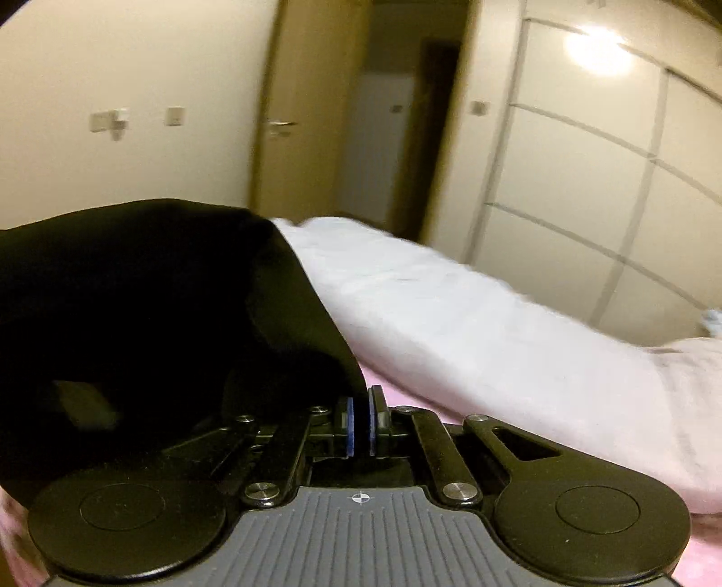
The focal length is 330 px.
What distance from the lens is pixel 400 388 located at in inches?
27.65

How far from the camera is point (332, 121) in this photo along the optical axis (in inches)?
75.92

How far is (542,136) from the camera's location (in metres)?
1.498

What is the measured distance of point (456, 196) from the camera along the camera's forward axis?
1.946 metres

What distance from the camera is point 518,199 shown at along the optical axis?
1723mm

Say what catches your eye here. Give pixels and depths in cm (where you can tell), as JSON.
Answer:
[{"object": "wooden door", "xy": [307, 113], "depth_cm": 174.1}, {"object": "rolled white duvet", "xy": [474, 316], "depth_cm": 75.8}, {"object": "garment", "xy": [149, 316]}]

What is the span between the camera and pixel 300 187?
6.567 feet

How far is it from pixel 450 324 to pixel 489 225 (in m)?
1.470

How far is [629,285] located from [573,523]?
86.56 inches

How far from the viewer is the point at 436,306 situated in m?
0.766

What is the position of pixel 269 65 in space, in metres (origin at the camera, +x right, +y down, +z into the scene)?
(-0.439, -1.382, 1.435)

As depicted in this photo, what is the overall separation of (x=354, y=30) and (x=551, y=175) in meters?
1.561

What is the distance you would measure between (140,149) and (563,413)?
184.9 cm

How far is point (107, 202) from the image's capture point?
1199 millimetres

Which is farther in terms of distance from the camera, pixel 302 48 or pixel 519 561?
pixel 302 48

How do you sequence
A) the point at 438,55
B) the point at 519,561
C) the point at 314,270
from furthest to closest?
the point at 438,55 > the point at 314,270 > the point at 519,561

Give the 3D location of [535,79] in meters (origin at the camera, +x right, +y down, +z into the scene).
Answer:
(1.122, -1.394, 1.371)

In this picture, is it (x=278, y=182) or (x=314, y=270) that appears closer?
(x=314, y=270)
